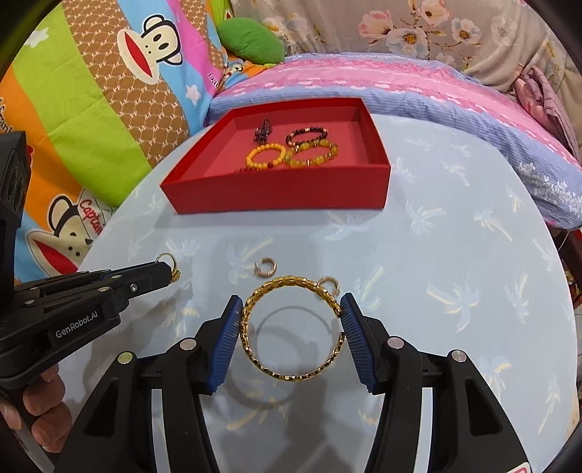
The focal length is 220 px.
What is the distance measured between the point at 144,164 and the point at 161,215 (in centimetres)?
19.0

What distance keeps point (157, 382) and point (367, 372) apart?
0.078 m

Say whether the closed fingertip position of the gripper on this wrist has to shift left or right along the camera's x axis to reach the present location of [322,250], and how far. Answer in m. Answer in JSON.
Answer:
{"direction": "right", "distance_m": 0.024}

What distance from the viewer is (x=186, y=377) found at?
5.9 cm

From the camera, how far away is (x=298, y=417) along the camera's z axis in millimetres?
114

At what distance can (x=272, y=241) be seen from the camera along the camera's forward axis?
0.673ft

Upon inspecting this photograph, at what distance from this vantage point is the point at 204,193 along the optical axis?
0.718 ft

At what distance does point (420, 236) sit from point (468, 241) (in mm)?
55

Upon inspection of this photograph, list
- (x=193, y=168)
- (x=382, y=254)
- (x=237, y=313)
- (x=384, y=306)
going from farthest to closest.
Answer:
(x=193, y=168) > (x=382, y=254) > (x=384, y=306) > (x=237, y=313)

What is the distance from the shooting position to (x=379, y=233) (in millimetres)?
192

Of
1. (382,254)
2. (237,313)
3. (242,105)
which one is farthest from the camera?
(242,105)

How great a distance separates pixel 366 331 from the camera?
0.276ft

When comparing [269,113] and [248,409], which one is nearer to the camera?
[248,409]

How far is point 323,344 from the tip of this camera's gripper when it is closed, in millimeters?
40

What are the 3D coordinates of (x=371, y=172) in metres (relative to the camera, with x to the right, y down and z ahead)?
(0.066, -0.061, 0.175)

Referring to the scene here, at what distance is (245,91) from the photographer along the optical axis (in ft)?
1.599

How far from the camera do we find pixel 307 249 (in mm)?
194

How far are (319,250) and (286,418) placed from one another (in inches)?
5.30

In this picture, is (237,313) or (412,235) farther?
(412,235)

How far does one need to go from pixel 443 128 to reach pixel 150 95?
590 mm

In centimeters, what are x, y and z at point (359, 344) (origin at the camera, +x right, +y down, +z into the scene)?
(2.7, 4.0, 8.3)

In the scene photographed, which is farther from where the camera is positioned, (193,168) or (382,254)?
(193,168)

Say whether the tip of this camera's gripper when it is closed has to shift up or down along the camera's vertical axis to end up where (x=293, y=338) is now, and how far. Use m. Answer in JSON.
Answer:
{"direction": "down", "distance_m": 0.029}

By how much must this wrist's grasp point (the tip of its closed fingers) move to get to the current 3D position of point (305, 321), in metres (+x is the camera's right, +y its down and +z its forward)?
(0.009, 0.018, 0.026)

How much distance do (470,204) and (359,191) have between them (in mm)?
142

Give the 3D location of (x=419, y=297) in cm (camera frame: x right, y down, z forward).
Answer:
(9.7, 4.0, 14.9)

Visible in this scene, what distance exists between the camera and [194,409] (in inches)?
1.86
